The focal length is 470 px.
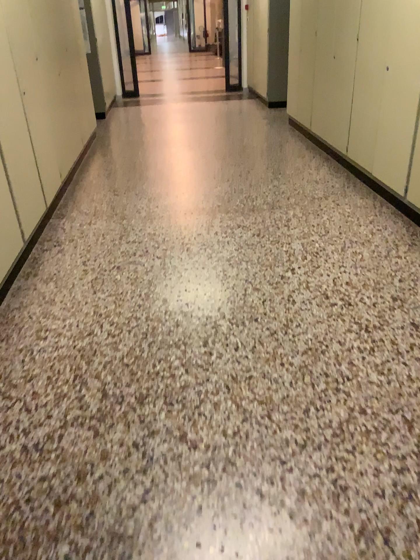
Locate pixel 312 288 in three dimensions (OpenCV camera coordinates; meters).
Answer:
(0.58, 0.08, 2.61)

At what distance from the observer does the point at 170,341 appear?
7.31ft

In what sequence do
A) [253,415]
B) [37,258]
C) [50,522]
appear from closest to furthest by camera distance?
[50,522], [253,415], [37,258]

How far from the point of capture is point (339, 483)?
1.53 meters

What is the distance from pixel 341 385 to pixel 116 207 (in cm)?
256

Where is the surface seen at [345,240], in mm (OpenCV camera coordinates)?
(919, -224, 3133)

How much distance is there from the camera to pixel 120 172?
4.72 meters

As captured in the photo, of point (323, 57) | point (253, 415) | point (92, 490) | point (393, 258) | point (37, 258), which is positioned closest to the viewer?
point (92, 490)

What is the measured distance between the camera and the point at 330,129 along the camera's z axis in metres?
4.64

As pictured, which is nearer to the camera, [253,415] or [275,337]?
[253,415]

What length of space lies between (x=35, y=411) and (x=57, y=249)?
156cm

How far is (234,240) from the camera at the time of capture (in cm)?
321

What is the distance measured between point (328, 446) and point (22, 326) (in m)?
1.62

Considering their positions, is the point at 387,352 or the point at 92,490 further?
the point at 387,352

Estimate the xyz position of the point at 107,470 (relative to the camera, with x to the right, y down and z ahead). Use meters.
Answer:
(-0.35, 0.68, 1.60)

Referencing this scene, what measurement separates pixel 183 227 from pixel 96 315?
1205mm

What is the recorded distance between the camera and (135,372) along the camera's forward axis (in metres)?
2.05

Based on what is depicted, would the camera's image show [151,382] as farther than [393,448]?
Yes

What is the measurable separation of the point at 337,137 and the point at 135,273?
8.84ft

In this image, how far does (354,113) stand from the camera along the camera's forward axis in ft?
13.2

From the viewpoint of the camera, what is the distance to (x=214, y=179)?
4.42 m

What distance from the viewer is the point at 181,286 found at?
8.81 feet

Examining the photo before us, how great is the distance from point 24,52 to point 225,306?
2302 mm
